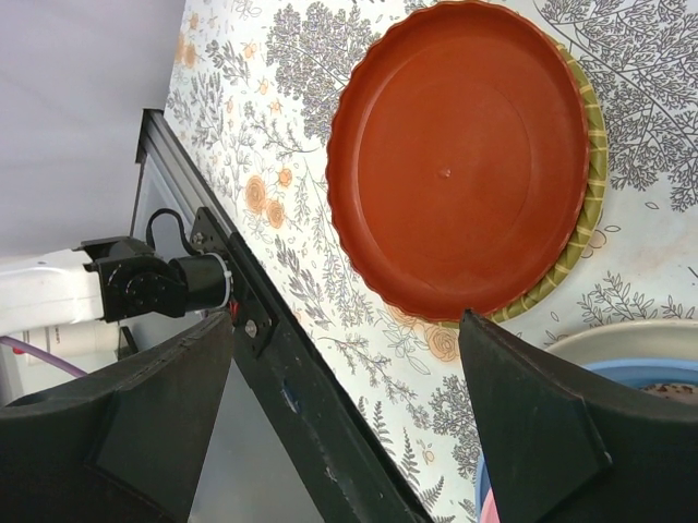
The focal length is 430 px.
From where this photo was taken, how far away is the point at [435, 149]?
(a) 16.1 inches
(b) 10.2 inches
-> (b)
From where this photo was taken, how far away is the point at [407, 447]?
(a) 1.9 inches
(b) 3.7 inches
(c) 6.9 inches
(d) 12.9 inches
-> (d)
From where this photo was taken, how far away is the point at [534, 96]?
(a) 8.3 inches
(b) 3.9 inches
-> (a)
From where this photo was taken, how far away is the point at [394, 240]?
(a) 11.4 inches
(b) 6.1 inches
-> (a)
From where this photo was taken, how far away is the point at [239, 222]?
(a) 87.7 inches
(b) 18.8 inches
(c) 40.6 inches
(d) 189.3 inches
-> (b)
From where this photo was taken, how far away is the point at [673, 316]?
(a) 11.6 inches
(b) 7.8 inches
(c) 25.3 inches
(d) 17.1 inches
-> (b)
